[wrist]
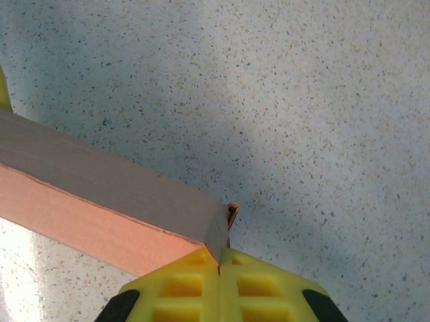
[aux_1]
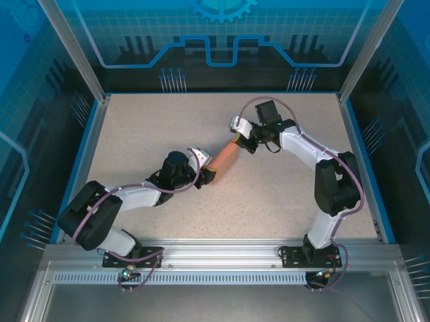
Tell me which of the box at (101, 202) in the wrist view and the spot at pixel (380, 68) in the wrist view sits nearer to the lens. The box at (101, 202) in the wrist view
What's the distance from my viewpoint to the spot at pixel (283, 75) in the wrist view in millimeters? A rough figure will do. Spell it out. Two hundred seventy-five millimetres
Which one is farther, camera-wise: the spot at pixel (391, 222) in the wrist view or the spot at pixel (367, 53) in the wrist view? The spot at pixel (367, 53) in the wrist view
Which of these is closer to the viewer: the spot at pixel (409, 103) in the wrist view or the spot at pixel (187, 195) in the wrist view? The spot at pixel (187, 195) in the wrist view
